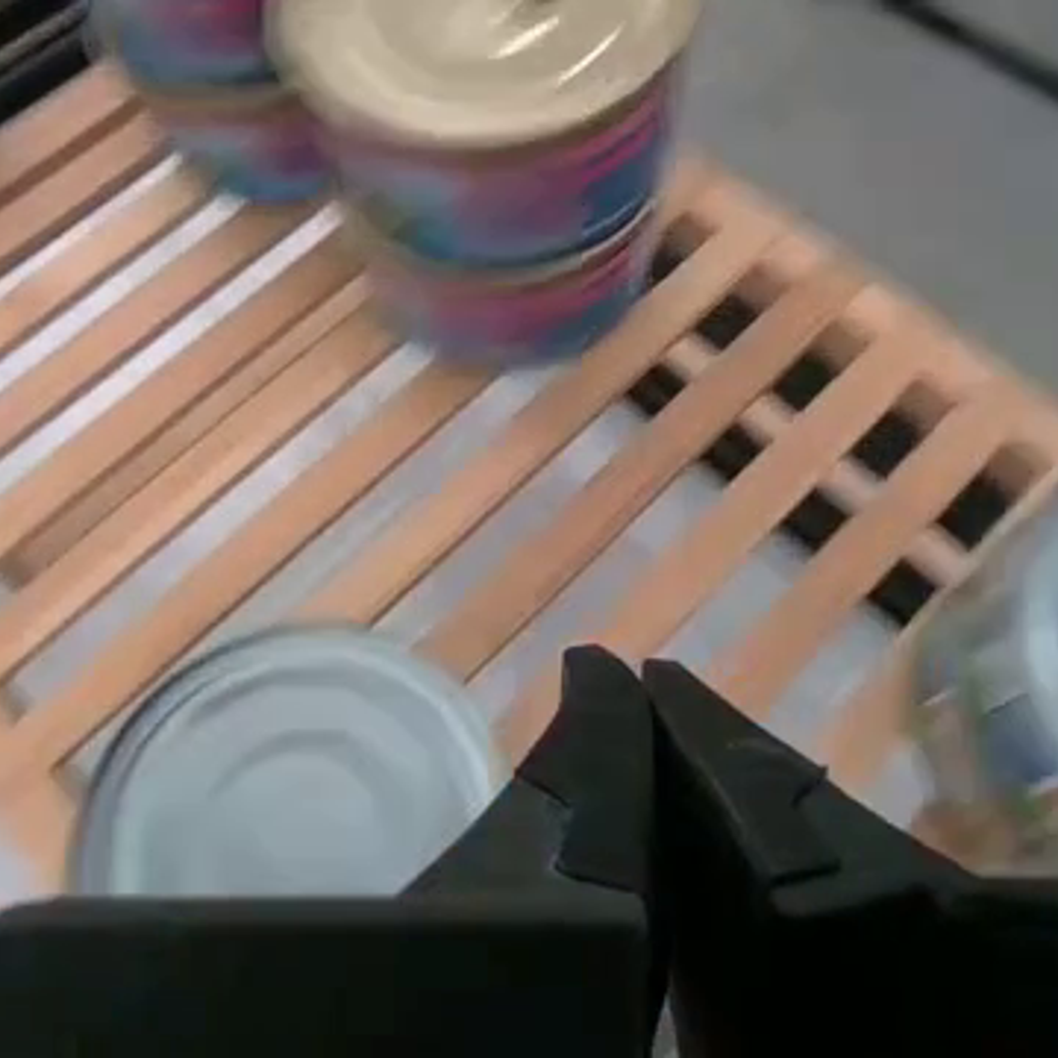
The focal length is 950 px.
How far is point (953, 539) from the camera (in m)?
0.23
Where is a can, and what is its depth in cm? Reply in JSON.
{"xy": [492, 101], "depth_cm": 17.8}
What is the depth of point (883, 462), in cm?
24.4
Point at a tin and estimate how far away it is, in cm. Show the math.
Position in the image: (512, 318)
Opposite edges: (378, 291), (642, 288)
Size in the image = sqrt((642 - 378)^2 + (291 - 288)^2) = 264 px
Physical size ≈ 6.7 cm
Distance = focal length * physical size / size in the image = 950 * 6.7 / 264 = 24.1 cm
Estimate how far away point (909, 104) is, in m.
1.63
